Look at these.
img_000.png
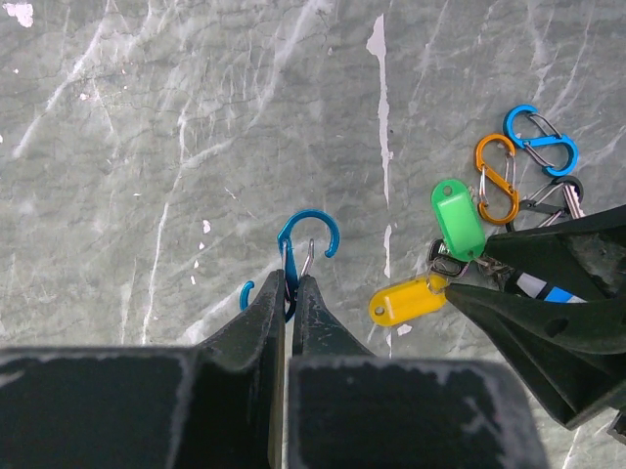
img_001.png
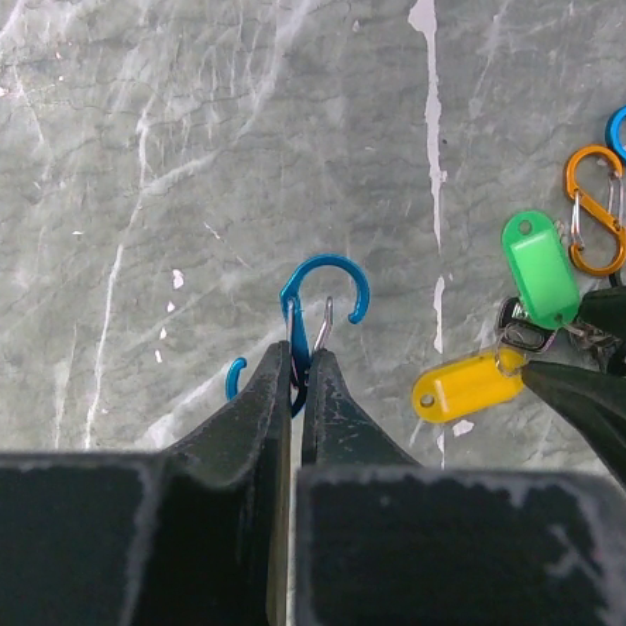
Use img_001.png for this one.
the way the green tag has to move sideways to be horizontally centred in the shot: left.
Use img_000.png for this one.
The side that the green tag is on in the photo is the right.
